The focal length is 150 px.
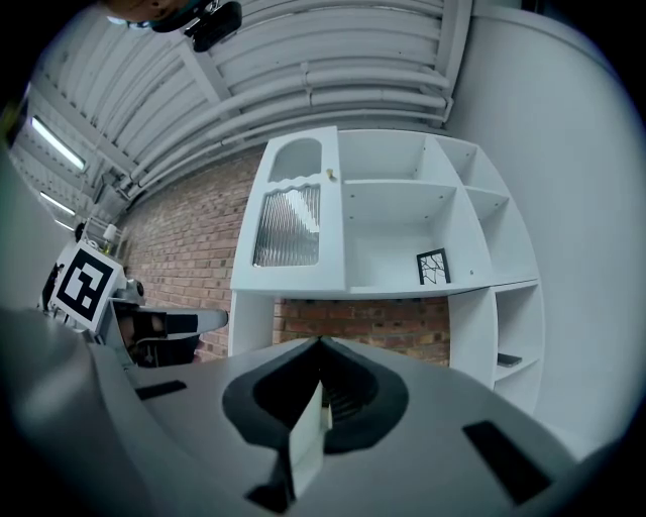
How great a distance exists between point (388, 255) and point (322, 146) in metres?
0.477

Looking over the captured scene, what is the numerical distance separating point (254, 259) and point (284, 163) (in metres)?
0.362

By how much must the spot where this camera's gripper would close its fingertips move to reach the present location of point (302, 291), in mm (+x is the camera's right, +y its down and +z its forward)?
(-39, 14, 223)

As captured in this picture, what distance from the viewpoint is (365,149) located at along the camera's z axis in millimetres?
582

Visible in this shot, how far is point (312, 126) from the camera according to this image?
1.005 m

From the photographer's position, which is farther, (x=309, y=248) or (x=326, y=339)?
(x=309, y=248)

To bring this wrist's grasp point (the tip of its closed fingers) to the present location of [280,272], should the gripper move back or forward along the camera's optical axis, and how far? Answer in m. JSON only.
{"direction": "forward", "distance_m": 0.240}

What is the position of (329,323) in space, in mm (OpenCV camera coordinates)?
(26, 255, 591)

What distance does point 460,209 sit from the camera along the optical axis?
1.236 feet

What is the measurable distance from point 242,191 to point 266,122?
64.1cm

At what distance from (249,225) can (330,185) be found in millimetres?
255

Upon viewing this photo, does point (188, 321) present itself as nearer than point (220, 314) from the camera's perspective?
Yes

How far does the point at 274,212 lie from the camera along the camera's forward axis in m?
0.415

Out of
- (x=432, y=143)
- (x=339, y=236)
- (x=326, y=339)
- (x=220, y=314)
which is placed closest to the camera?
(x=326, y=339)

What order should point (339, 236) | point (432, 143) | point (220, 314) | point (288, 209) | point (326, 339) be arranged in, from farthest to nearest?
point (432, 143), point (288, 209), point (339, 236), point (220, 314), point (326, 339)

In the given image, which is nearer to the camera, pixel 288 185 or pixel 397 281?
pixel 288 185

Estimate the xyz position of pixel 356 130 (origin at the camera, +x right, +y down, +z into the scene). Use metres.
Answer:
(0.139, -0.538, 0.509)

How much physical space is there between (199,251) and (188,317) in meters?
0.960

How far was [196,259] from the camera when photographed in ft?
2.611

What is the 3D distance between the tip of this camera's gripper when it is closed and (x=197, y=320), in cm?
11.9

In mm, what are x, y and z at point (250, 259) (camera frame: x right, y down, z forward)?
(-188, -5, 373)

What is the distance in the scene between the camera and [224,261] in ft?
2.482

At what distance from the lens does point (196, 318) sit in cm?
12.0

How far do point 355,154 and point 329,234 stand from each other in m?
0.517

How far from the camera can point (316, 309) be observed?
615 mm

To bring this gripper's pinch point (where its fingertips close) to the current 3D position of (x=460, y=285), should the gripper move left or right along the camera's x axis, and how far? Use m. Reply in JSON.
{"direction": "right", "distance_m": 0.344}

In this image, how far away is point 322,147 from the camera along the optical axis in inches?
18.08
